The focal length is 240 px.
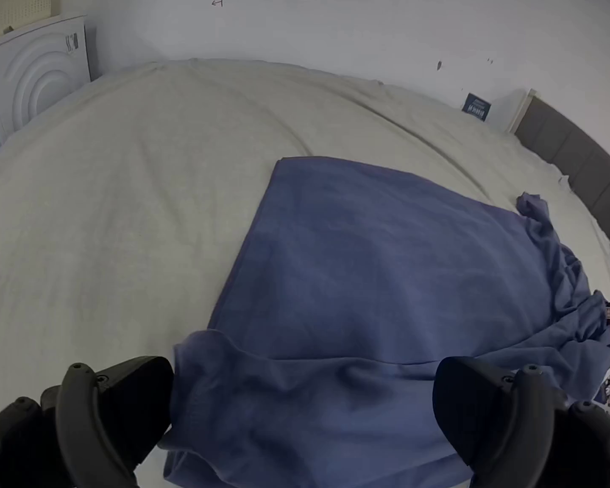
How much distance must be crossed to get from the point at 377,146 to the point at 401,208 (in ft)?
0.495

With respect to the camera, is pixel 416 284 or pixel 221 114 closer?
pixel 416 284

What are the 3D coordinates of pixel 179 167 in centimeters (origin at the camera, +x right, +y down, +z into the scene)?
(-14.2, -8.6, 24.1)

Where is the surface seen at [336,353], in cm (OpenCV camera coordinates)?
(2.0, 6.9, 14.1)

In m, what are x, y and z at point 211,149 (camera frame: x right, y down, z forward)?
(-0.116, -0.118, 0.271)

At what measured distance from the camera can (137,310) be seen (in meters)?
0.143

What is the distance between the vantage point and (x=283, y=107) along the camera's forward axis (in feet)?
1.270

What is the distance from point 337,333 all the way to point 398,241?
0.107 meters

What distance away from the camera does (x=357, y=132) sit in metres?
0.371

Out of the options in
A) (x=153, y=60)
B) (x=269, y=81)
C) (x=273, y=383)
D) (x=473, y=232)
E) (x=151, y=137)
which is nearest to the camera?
(x=273, y=383)

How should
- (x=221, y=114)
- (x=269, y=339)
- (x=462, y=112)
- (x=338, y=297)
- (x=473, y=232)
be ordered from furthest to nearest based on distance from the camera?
(x=462, y=112) > (x=221, y=114) > (x=473, y=232) > (x=338, y=297) > (x=269, y=339)

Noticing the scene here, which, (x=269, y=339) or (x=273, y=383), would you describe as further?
(x=269, y=339)

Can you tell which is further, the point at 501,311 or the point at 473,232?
the point at 473,232

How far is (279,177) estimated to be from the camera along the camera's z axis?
0.826 ft

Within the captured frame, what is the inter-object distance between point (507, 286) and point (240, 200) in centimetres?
29.8

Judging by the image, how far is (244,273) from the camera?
0.177 metres

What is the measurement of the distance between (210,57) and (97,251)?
1.014 meters

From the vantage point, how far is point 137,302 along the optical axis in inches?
5.75

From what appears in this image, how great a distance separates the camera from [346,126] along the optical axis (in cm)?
37.5

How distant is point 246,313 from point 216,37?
1088 mm

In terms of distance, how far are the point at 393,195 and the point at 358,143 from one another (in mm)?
128

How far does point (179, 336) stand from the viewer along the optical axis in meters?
0.140

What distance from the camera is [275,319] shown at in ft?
0.512
